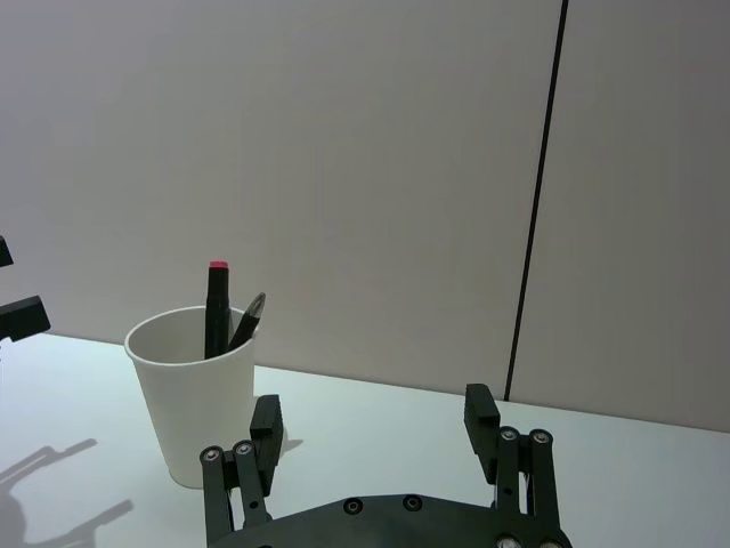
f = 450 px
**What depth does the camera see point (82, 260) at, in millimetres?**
About 493 mm.

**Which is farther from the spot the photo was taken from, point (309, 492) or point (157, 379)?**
Point (309, 492).

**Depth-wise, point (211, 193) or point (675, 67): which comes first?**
Point (675, 67).

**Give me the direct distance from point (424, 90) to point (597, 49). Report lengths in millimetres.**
About 127 mm.

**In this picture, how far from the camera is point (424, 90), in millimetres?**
About 360 mm.

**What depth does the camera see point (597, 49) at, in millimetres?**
About 324 mm.

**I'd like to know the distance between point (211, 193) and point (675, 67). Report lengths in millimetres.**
About 393 mm.

